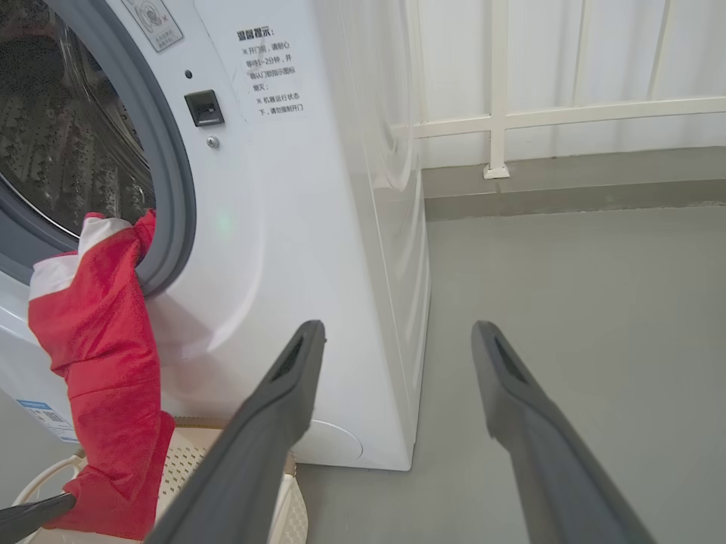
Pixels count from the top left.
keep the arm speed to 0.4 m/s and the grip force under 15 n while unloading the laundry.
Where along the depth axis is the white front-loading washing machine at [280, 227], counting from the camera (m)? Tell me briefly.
It's roughly 0.286 meters from the lens.
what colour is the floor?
plain grey
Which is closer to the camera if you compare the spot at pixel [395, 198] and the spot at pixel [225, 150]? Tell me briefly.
The spot at pixel [225, 150], I think.
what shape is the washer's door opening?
it's round.
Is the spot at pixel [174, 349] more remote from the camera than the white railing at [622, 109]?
no
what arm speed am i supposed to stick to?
keep the arm speed to 0.4 m/s.
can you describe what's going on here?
a white front-loading washing machine stands open on a grey floor, with a red and white piece of fabric hanging out of its drum over a pale basket. two dark gripper fingers reach in from the bottom, and there's a white railing in the background.
